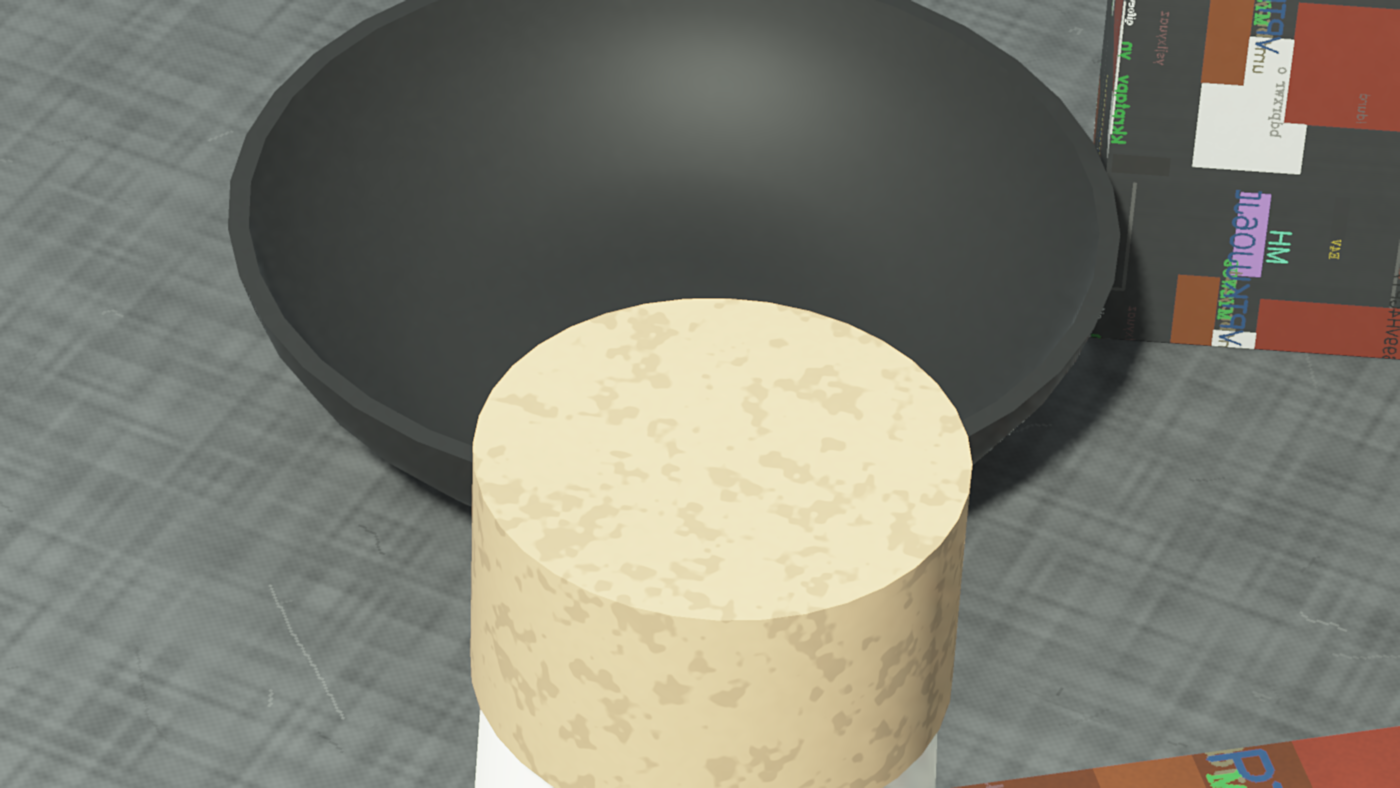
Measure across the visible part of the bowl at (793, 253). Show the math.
Physical span ≈ 12.6 cm
Edge pixels: (234, 253), (1117, 253)
Span in pixels = 1117 - 234 = 883 px
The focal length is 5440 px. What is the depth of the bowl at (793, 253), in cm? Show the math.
Depth = focal length × physical span / span in pixels = 5440 × 12.6 / 883 = 77.6 cm
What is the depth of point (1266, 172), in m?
0.796
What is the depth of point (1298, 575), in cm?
77.8
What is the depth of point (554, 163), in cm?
83.1
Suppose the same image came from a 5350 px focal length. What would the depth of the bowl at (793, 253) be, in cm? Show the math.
Depth = focal length × physical span / span in pixels = 5350 × 12.6 / 883 = 76.3 cm
